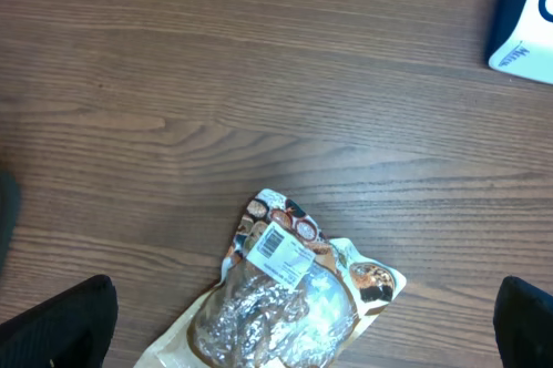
Is the width of the white barcode sticker above 36 millimetres?
=> yes
If I'm looking through this camera, how far away is the white barcode sticker? Measure in millimetres.
=> The camera is 306 millimetres from the white barcode sticker.
How far away from the viewer does the snack pouch sit? Measure in millimetres.
=> It's roughly 301 millimetres from the lens.
